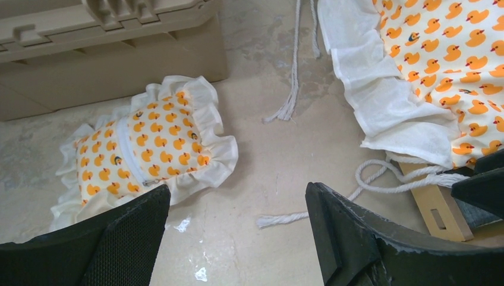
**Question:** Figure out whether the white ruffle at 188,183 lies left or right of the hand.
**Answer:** Left

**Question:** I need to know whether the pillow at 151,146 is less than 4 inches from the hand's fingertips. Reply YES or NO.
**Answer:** NO

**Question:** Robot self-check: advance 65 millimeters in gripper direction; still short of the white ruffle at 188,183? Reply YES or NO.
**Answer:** YES

